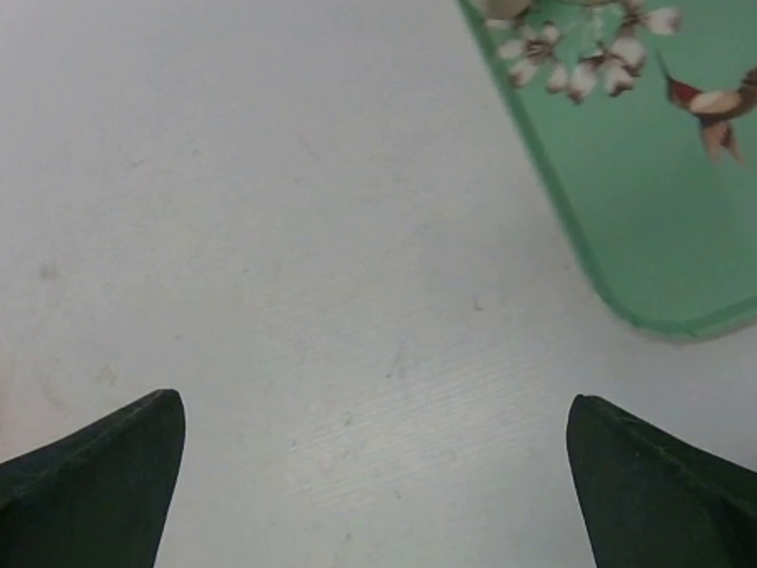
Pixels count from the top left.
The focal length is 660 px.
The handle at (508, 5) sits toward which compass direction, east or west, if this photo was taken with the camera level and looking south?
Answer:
west
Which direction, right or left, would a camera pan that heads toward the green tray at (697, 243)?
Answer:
right
